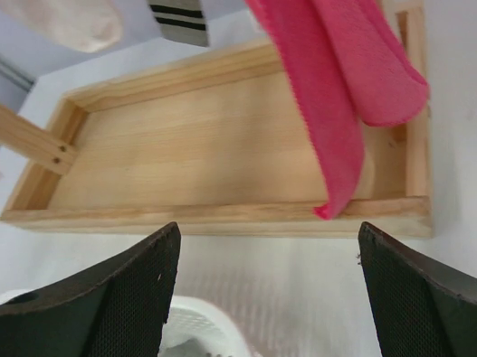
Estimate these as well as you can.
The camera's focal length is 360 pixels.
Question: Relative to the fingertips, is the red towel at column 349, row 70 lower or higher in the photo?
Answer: Higher

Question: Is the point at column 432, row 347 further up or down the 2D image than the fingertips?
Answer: Down

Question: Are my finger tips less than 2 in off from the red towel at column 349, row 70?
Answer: No

